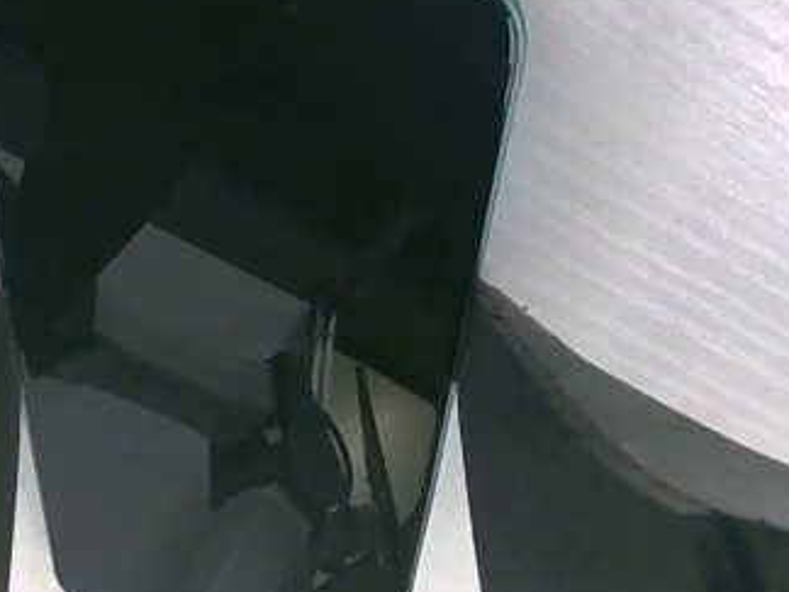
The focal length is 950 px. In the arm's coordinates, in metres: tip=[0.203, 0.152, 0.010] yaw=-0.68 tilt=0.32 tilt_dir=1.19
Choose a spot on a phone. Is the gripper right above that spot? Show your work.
Phone: at (244, 125)
Going straight down, the gripper lands at: (252, 305)
Error right in the picture ≈ 0.000 m
Error up in the picture ≈ 0.036 m
Picture right, in the arm's axes = (cos(yaw), sin(yaw)) = (cos(-0.68), sin(-0.68)) = (0.778, -0.629)
Picture up, in the arm's axes = (-sin(yaw), cos(yaw)) = (0.629, 0.778)
Move = error right · picture right + error up · picture up = 0.000 · (0.778, -0.629) + 0.036 · (0.629, 0.778) = (0.023, 0.028) m
New position = tip + move = (0.203, 0.152) + (0.023, 0.028) = (0.226, 0.180) m
Distance to move = √(0.023² + 0.028²) = 0.036 m
Lined up (within 0.02 m)? 0.036 ≥ 0.02, so no
